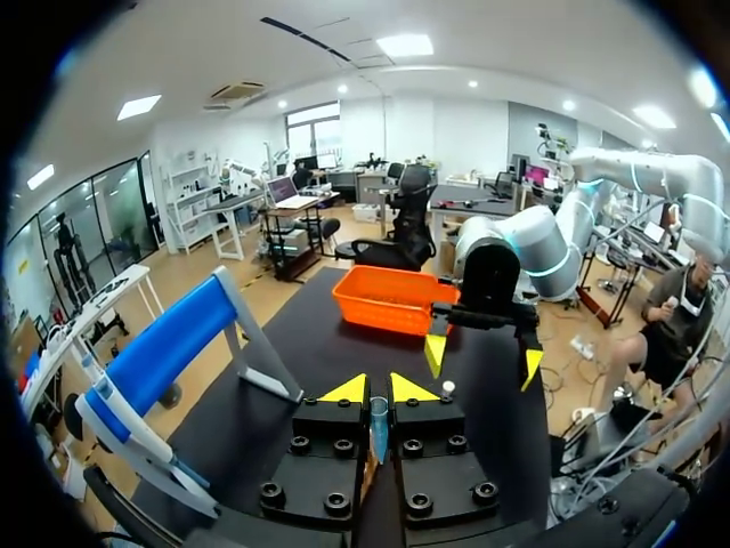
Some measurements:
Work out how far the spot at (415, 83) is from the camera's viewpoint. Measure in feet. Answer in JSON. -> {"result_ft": 10.5}
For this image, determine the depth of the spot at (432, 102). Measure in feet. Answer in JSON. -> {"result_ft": 12.4}
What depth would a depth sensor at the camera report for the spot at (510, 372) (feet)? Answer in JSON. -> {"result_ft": 1.5}
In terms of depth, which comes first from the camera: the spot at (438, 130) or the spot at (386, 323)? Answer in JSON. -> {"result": "spot at (386, 323)"}
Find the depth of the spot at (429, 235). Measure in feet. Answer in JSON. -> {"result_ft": 5.5}
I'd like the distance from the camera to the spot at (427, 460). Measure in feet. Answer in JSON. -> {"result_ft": 0.2}
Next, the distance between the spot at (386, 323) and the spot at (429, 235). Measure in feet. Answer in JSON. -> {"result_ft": 4.1}
